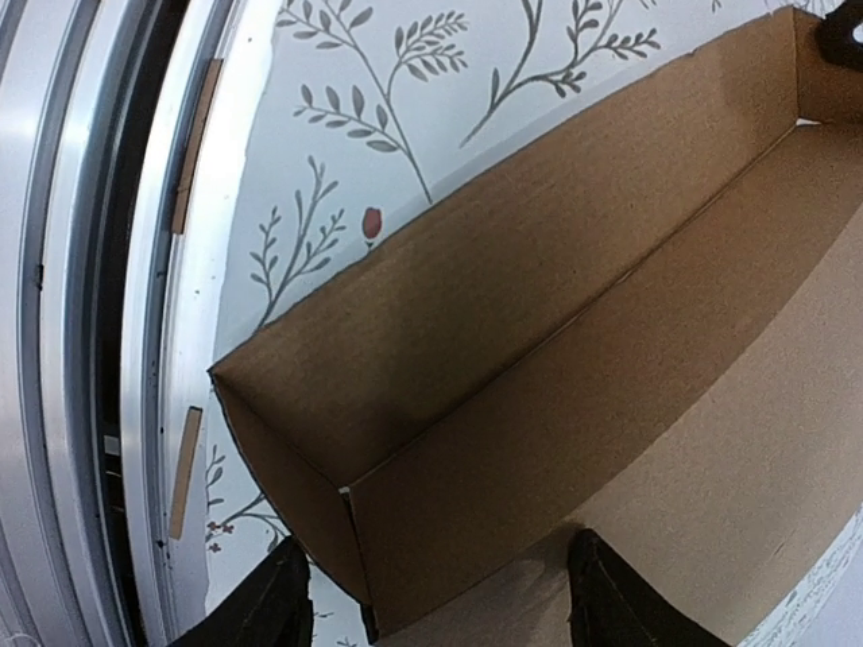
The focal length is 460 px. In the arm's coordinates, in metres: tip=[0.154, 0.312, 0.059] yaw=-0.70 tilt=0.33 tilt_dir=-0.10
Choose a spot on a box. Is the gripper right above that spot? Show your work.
Box: at (610, 340)
Going straight down, the gripper lands at: (431, 540)
Offset right in the image ≈ 0.062 m
Offset up in the image ≈ 0.035 m
Image right, in the arm's axes = (cos(yaw), sin(yaw)) = (cos(-0.70), sin(-0.70)) = (0.765, -0.644)
Image up, in the arm's axes = (-sin(yaw), cos(yaw)) = (0.644, 0.765)
Move = offset right × image right + offset up × image up = 0.062 × (0.765, -0.644) + 0.035 × (0.644, 0.765) = (0.070, -0.013) m
New position = tip + move = (0.154, 0.312) + (0.070, -0.013) = (0.224, 0.299) m
Length of the move = √(0.070² + (-0.013)²) = 0.071 m
Lined up (within 0.02 m)? 0.071 ≥ 0.02, so no
